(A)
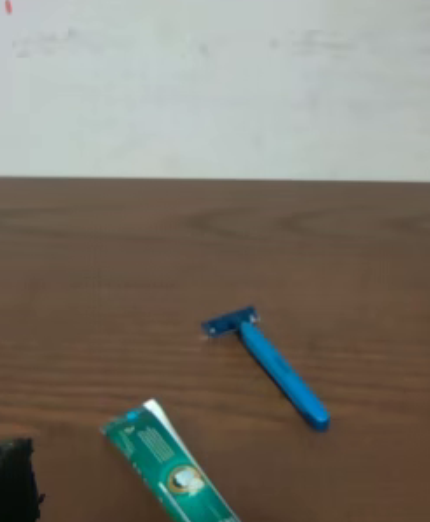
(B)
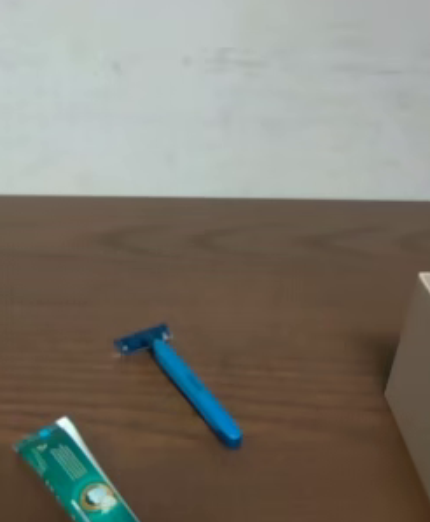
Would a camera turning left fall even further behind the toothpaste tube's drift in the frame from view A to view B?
No
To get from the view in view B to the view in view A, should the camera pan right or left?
Left
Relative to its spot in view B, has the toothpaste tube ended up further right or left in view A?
Right
